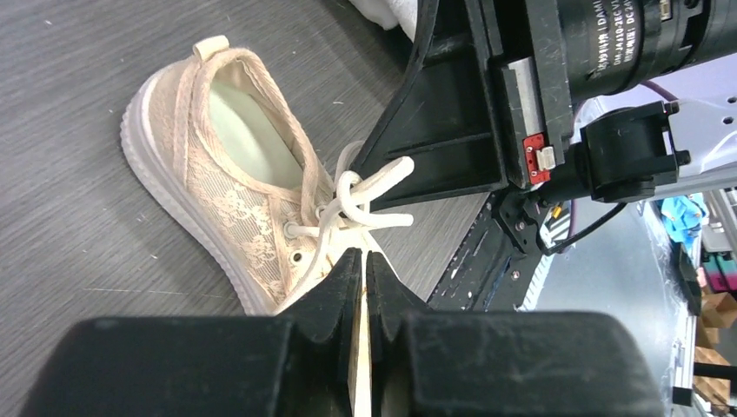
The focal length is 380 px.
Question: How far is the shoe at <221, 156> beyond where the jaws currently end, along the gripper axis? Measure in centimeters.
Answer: 4.5 cm

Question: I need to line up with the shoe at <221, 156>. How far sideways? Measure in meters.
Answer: 0.064 m left

